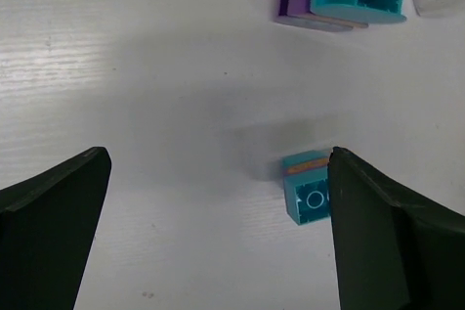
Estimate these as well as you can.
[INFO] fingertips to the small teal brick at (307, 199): 148 millimeters.
